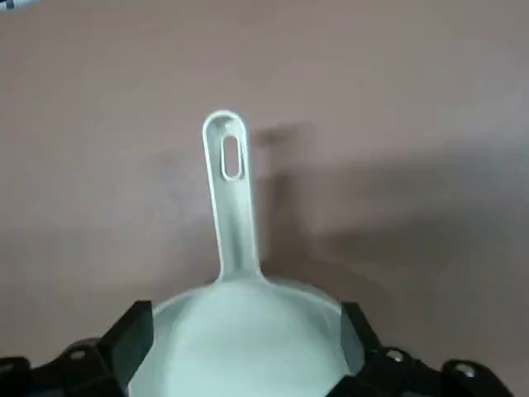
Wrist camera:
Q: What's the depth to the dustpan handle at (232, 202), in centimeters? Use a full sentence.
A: The dustpan handle at (232, 202) appears at a camera distance of 24.5 cm.
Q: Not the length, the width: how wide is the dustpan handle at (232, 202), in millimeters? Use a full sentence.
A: The dustpan handle at (232, 202) is approximately 30 mm in width.
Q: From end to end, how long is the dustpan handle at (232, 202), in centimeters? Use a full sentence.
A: The estimated length of the dustpan handle at (232, 202) is 12.7 cm.
